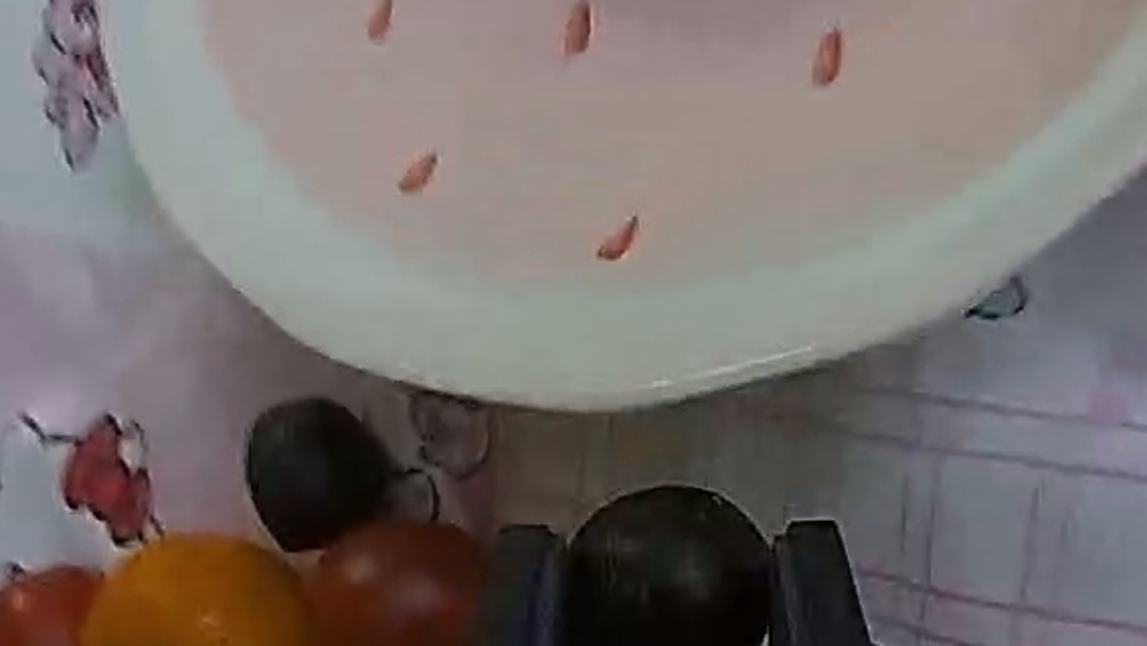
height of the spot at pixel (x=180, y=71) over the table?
3.3cm
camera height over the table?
14.7cm
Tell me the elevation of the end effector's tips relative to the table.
3.1cm
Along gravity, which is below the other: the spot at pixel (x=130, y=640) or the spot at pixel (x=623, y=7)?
the spot at pixel (x=623, y=7)
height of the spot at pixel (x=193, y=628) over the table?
3.0cm
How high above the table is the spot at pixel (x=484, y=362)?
2.8cm
